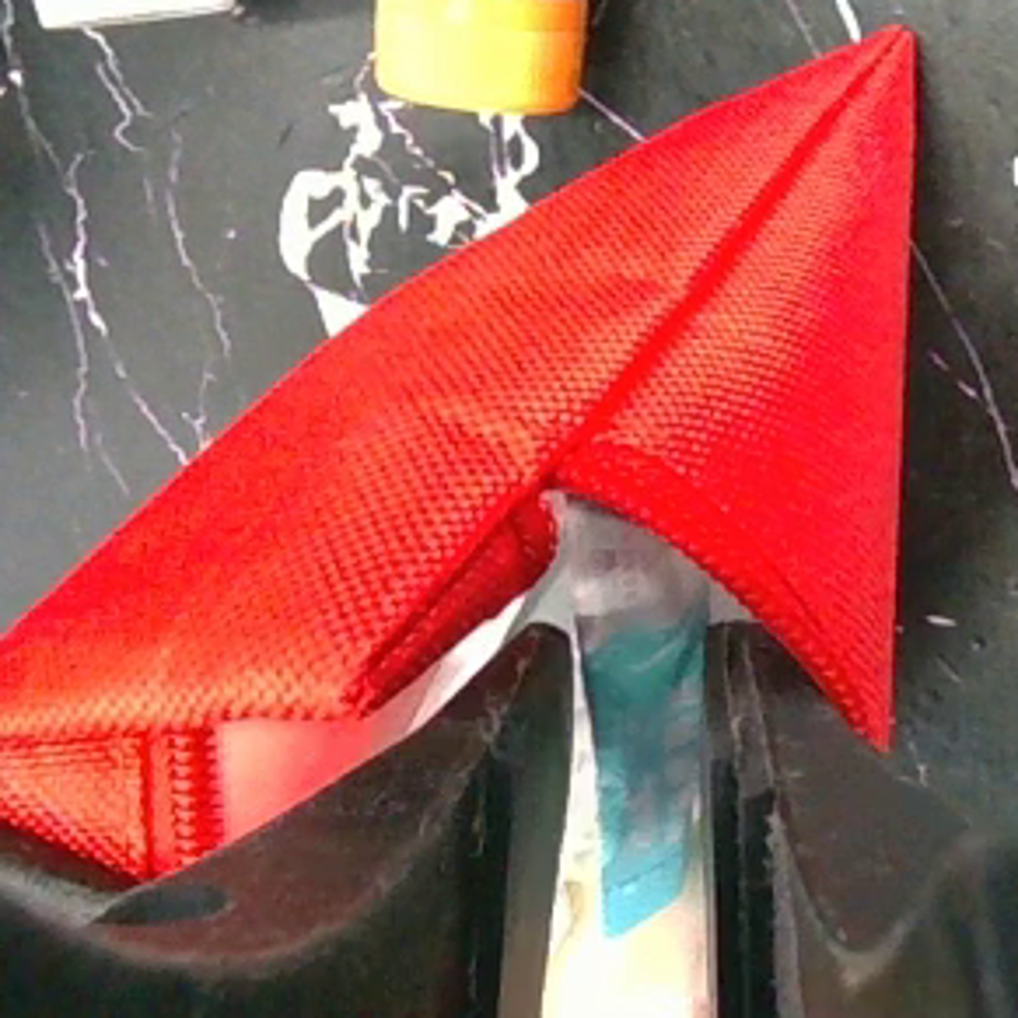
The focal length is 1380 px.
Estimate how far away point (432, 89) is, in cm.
18.5
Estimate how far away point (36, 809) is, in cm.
13.8
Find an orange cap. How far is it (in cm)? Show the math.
Position in the image: (470, 50)
Opposite edges: (376, 36), (581, 58)
Size in pixels = sqrt((581 - 376)^2 + (58 - 36)^2) = 206 px
True size ≈ 2.8 cm
Distance from the camera = focal length * true size / size in pixels = 1380 * 2.8 / 206 = 18.8 cm
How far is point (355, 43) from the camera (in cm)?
22.5
